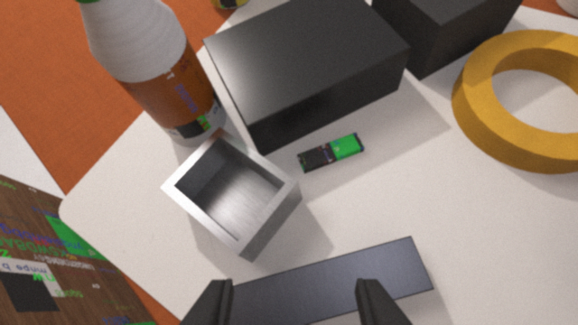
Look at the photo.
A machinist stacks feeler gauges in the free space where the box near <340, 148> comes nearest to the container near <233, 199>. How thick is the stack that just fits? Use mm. about 17mm
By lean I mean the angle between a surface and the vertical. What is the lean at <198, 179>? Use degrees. about 0°
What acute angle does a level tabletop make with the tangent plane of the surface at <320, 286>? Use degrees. about 0°
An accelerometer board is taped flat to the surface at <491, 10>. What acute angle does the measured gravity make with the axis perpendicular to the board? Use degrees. about 90°
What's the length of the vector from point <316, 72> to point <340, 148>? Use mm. about 60mm
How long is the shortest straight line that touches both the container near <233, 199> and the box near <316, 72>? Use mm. about 7mm
